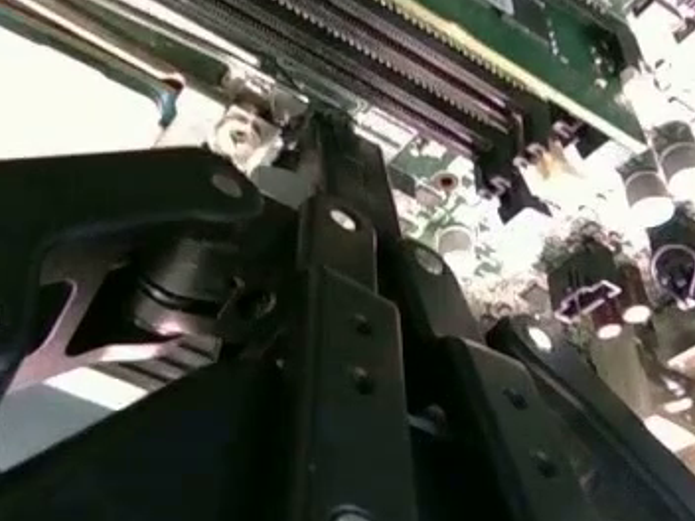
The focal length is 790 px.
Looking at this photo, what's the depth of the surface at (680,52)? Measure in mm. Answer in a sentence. The surface at (680,52) lies at roughly 144 mm from the camera.
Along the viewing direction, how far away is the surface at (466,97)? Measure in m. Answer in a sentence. The surface at (466,97) lies at roughly 0.148 m from the camera.
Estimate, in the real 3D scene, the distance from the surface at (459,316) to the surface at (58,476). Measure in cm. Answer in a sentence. The distance separating the surface at (459,316) and the surface at (58,476) is roughly 6.8 cm.
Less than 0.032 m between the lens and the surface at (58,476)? no
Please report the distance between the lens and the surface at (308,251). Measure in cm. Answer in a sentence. In camera coordinates, the surface at (308,251) has a depth of 10.9 cm.
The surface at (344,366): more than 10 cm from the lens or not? no
